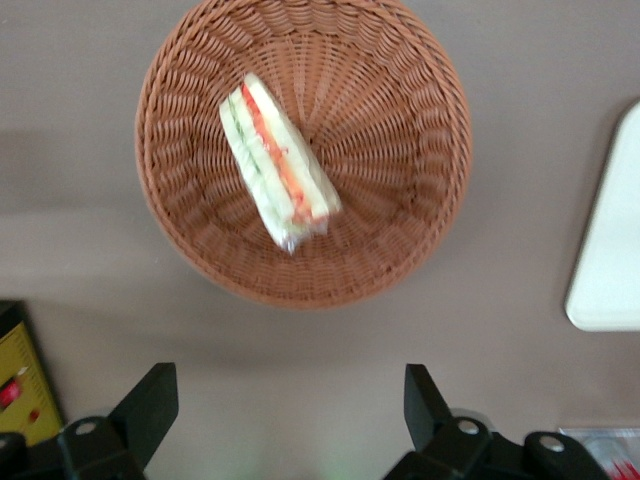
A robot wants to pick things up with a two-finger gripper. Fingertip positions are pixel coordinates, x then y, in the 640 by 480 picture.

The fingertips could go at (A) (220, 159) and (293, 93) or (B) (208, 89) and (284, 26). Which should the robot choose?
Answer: A

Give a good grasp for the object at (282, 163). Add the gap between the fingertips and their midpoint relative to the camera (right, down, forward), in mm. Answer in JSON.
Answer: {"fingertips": [[258, 224], [330, 168]], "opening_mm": 74, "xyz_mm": [-23, -37, 305]}

